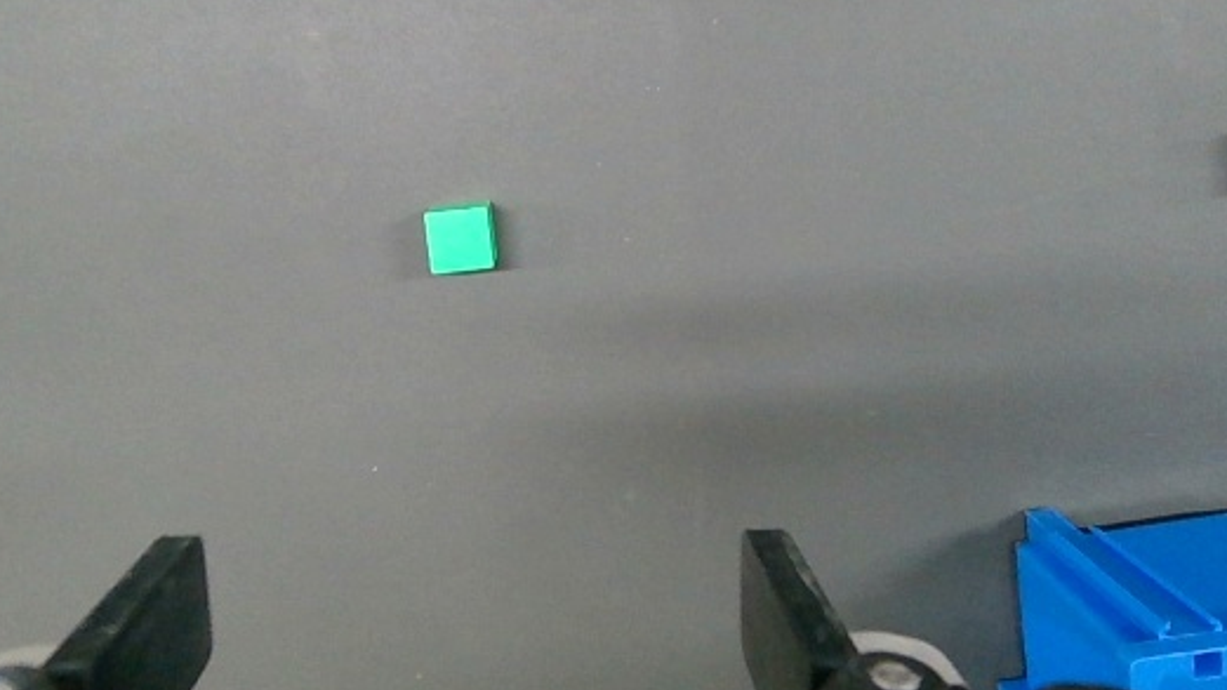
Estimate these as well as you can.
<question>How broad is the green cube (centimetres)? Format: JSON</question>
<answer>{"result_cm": 4.3}</answer>
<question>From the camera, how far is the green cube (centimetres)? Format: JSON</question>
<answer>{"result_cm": 53.1}</answer>
